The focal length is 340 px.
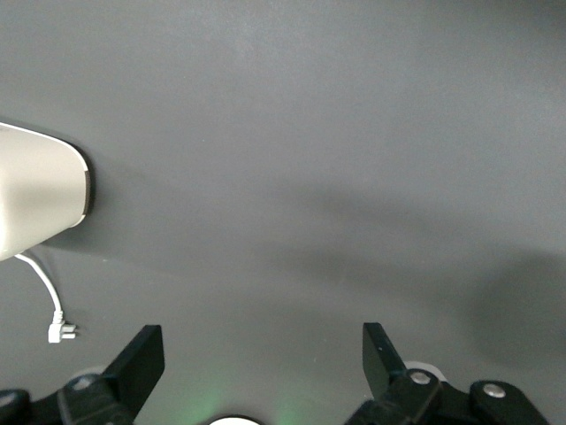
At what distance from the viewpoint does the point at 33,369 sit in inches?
25.55

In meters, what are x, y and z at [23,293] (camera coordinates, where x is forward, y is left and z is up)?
(0.591, 0.456, -0.134)

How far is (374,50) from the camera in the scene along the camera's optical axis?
43.0cm

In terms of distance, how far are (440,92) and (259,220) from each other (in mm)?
302

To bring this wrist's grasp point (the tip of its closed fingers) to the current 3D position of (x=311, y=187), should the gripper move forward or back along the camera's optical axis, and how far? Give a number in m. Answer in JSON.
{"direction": "forward", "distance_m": 0.330}

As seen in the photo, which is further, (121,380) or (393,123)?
(393,123)

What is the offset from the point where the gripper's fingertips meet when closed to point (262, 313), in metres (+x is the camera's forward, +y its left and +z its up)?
(0.408, 0.029, -0.101)

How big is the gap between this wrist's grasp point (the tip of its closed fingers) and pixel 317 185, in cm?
35.0

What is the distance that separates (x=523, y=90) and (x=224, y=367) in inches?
24.68

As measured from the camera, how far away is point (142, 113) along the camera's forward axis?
475 millimetres

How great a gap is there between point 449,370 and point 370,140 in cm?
42.2

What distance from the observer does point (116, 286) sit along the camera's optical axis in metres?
0.574

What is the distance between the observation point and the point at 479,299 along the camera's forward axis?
53.6 cm

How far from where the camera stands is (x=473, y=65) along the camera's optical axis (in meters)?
0.427

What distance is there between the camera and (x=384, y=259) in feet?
1.723

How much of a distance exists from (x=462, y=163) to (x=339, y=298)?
27.2 cm

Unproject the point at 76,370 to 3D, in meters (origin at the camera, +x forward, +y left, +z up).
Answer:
(0.643, 0.396, -0.292)

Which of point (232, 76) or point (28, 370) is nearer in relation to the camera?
point (232, 76)

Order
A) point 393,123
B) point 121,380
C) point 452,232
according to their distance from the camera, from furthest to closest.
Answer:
point 452,232, point 393,123, point 121,380

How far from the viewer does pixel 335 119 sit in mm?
461

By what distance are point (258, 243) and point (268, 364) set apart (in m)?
0.236

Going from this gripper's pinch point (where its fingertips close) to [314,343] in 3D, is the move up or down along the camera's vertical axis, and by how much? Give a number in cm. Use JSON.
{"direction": "down", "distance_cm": 15.7}

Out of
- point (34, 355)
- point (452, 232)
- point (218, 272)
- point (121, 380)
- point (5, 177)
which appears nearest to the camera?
point (121, 380)

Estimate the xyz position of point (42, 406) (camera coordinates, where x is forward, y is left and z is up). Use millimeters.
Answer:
(104, 74, -58)

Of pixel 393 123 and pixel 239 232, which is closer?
pixel 393 123

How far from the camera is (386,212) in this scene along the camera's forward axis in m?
0.500

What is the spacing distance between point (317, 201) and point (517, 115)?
0.285 m
